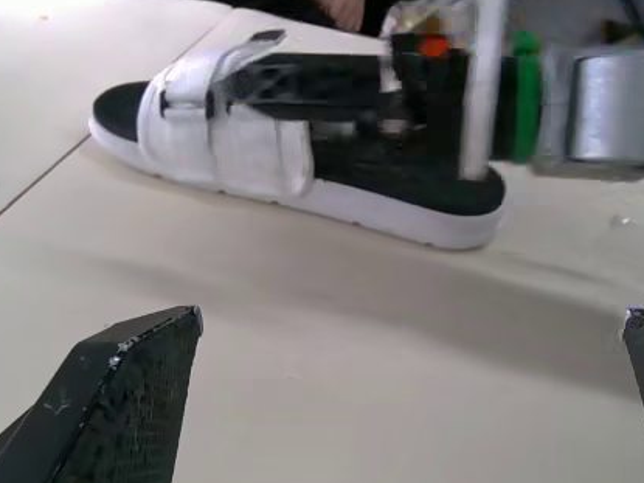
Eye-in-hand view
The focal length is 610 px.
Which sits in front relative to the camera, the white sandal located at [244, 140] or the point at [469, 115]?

the point at [469, 115]

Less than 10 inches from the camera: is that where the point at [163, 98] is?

no

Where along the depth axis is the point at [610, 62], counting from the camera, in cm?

25.5 centimetres

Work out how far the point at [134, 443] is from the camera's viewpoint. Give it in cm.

7.4 centimetres

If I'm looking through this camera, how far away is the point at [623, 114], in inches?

10.0 inches

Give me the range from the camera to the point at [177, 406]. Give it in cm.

9.2 centimetres

